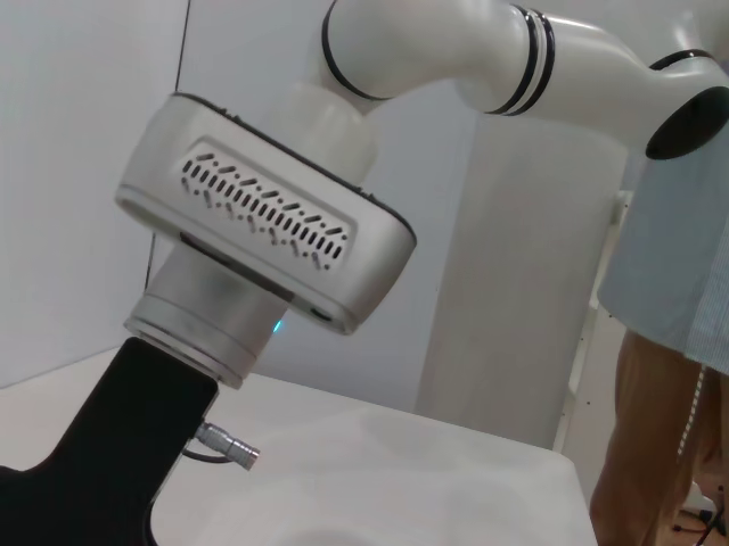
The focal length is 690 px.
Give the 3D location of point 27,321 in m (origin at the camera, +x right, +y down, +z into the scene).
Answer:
(-0.327, 0.045, 0.696)

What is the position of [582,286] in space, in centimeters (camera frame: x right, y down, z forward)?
(61.7, 2.7, 190.8)

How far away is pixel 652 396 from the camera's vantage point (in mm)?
1160

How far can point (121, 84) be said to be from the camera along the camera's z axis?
0.76 m

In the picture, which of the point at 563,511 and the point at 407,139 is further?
the point at 407,139

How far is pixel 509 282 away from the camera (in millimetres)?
1905

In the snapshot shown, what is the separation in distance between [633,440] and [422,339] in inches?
20.01

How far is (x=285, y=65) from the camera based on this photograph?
0.86 metres

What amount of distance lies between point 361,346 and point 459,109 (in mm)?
329

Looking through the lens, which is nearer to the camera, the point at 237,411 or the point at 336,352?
the point at 237,411

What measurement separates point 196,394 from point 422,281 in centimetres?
62.8

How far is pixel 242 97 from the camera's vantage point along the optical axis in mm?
872

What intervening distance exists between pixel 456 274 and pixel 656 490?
836mm

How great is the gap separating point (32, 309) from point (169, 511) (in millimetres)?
284

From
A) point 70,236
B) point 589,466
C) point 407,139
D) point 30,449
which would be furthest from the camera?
point 589,466

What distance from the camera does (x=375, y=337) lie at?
91.5 cm

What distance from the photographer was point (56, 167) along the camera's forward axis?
0.68 meters

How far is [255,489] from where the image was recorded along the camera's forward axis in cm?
59.9

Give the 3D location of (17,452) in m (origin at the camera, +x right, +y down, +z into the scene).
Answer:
(-0.281, 0.146, 0.579)

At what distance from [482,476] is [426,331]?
0.773 feet

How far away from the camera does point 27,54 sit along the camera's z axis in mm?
607

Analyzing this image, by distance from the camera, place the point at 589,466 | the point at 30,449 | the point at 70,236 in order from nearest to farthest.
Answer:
the point at 30,449 → the point at 70,236 → the point at 589,466

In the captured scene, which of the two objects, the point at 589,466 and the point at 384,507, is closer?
the point at 384,507
